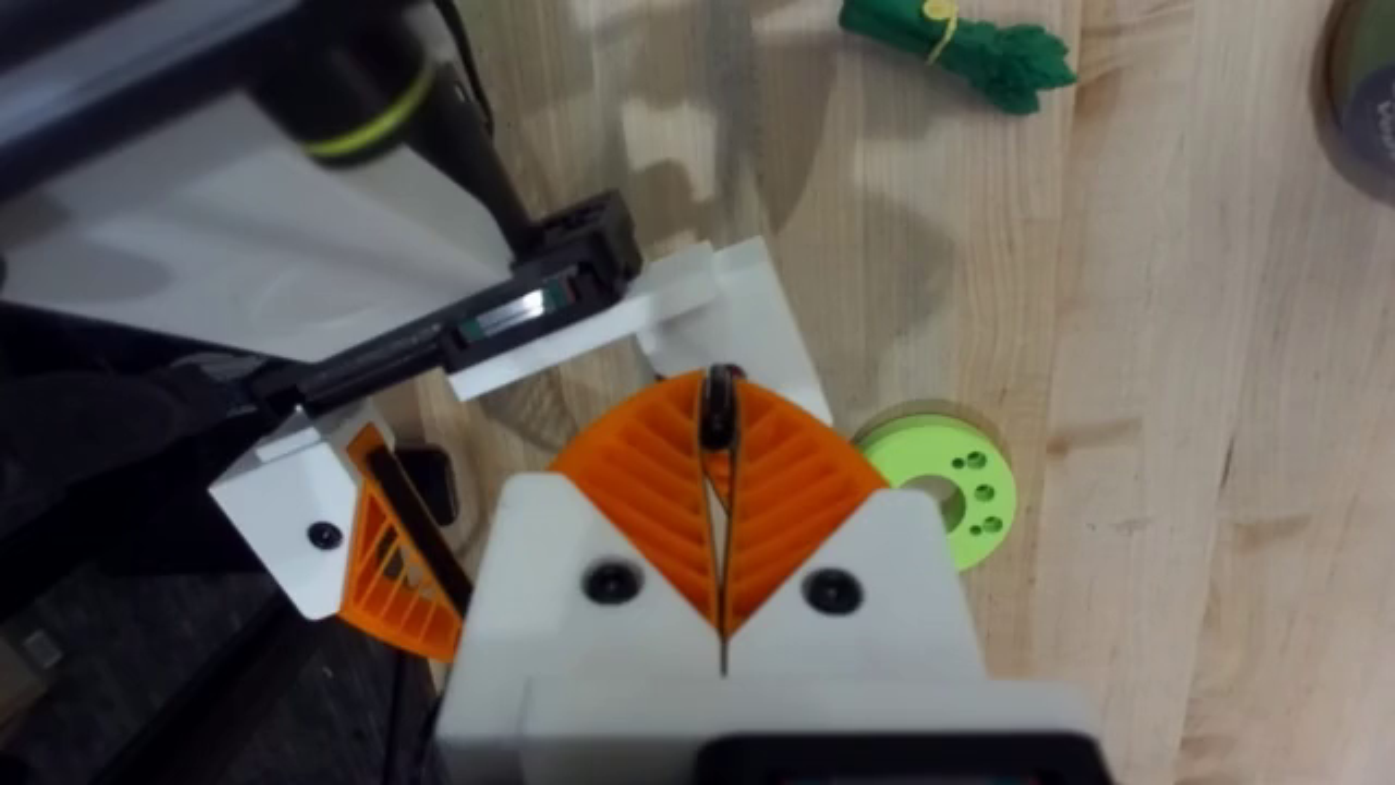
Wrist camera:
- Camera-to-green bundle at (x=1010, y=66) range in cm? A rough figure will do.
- 33cm
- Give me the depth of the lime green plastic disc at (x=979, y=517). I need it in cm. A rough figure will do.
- 41cm
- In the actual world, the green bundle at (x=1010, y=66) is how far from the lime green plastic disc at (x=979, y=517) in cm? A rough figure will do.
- 22cm
